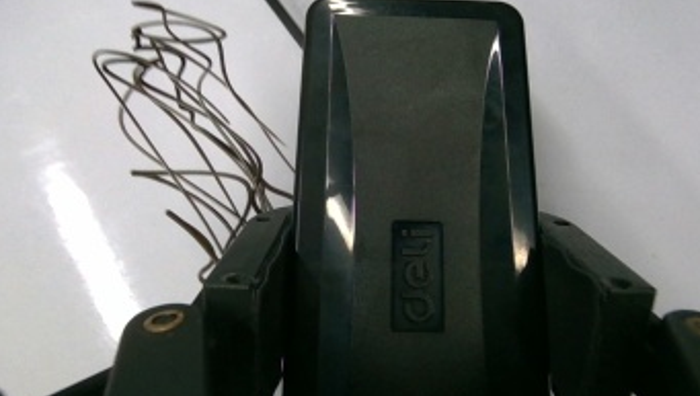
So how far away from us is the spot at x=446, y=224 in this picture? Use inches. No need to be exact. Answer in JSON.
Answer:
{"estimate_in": 3}
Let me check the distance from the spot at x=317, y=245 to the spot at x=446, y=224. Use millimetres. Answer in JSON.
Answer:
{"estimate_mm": 22}
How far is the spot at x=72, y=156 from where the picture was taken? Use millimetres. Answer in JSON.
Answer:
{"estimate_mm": 130}
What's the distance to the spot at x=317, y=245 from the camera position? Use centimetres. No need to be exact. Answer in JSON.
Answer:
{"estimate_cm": 8}
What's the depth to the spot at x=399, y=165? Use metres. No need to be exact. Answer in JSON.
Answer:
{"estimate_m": 0.08}
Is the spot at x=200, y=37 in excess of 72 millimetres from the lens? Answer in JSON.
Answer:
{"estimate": true}
